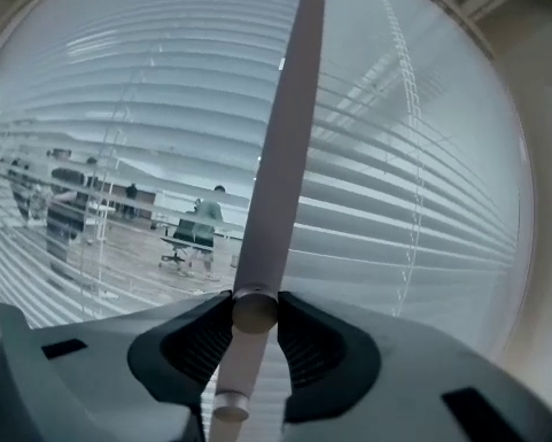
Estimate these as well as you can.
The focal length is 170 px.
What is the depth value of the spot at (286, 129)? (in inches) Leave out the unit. 4.6
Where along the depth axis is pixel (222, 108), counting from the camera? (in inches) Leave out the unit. 4.9
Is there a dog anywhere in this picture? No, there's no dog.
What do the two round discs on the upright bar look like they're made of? They look like they're made of metal.
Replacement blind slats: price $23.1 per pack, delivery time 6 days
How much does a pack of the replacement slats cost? A pack of the replacement slats costs $23.1.
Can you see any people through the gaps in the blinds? Yes, a few people.
